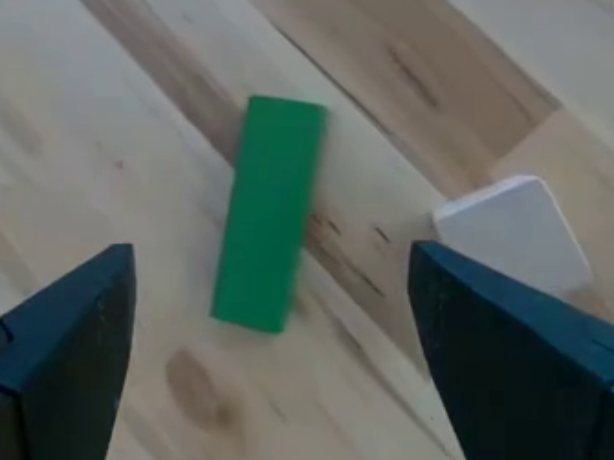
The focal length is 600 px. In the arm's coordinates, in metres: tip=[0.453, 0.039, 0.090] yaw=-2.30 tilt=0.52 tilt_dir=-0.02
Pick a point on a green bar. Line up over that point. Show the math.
Green bar: pixel (270, 215)
Spot straight below the gripper: (354, 230)
Error right in the image ≈ -0.024 m
Error up in the image ≈ 0.006 m
Image right, in the arm's axes = (cos(yaw), sin(yaw)) = (cos(-2.30), sin(-2.30)) = (-0.666, -0.746)
Image up, in the arm's axes = (-sin(yaw), cos(yaw)) = (0.746, -0.666)
Move = error right × image right + error up × image up = -0.024 × (-0.666, -0.746) + 0.006 × (0.746, -0.666) = (0.020, 0.014) m
Target = tip + move = (0.453, 0.039) + (0.020, 0.014) = (0.473, 0.053) m
Distance to move = √(0.020² + 0.014²) = 0.024 m
Lined up to begin with (within 0.02 m)? 0.024 ≥ 0.02, so no
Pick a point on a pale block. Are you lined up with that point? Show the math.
Pale block: pixel (512, 231)
Spot straight below the gripper: (354, 230)
Error right in the image ≈ 0.046 m
Error up in the image ≈ 0.003 m
Image right, in the arm's axes = (cos(yaw), sin(yaw)) = (cos(-2.30), sin(-2.30)) = (-0.666, -0.746)
Image up, in the arm's axes = (-sin(yaw), cos(yaw)) = (0.746, -0.666)
Move = error right × image right + error up × image up = 0.046 × (-0.666, -0.746) + 0.003 × (0.746, -0.666) = (-0.028, -0.036) m
Target = tip + move = (0.453, 0.039) + (-0.028, -0.036) = (0.425, 0.003) m
Distance to move = √((-0.028)² + (-0.036)²) = 0.046 m
Lined up (within 0.02 m)? 0.046 ≥ 0.02, so no
